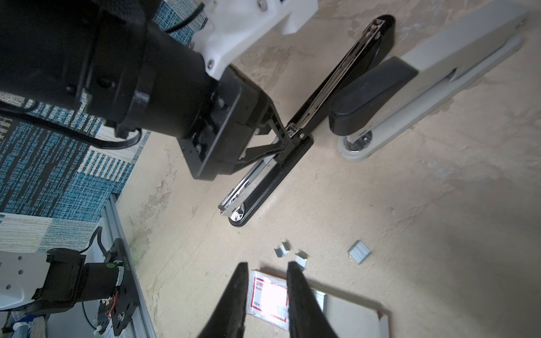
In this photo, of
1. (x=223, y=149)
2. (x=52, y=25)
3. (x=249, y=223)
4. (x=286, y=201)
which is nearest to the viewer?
(x=52, y=25)

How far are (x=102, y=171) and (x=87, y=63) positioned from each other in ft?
2.21

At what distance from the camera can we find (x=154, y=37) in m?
0.10

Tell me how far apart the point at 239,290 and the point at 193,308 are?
256 millimetres

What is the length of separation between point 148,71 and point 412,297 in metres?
0.22

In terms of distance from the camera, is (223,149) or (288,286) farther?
(223,149)

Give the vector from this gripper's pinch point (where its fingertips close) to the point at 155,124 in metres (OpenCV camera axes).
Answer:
(-0.065, -0.074, 0.018)

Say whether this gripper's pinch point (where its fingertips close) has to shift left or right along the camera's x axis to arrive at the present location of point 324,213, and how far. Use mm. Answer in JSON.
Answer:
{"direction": "right", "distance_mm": 61}

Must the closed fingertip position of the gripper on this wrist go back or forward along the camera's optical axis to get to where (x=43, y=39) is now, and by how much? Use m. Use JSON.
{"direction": "back", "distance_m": 0.022}

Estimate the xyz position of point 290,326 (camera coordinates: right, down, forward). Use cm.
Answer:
(1.0, 6.3, 8.0)

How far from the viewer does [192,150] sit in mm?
131

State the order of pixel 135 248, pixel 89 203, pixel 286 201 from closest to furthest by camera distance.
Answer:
pixel 286 201 < pixel 135 248 < pixel 89 203

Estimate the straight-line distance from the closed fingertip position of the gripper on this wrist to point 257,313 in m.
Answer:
0.14

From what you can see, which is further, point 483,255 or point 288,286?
point 483,255

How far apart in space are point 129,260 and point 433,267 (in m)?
0.52

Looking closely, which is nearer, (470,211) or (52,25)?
(52,25)

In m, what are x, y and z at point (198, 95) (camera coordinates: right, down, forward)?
(-0.042, -0.041, 0.117)

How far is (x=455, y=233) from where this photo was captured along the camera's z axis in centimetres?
14.0

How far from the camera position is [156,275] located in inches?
13.42

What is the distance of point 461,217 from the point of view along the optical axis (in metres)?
0.14

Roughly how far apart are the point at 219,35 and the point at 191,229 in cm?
28.7

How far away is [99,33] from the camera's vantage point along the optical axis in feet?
0.27

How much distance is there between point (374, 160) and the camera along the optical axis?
7.37 inches

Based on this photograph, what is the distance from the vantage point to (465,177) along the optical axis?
14.6 centimetres

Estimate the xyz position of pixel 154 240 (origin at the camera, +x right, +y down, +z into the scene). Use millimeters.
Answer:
(-226, 138, 381)

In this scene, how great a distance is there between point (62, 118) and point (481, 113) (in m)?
0.80

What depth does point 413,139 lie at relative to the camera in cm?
17.3
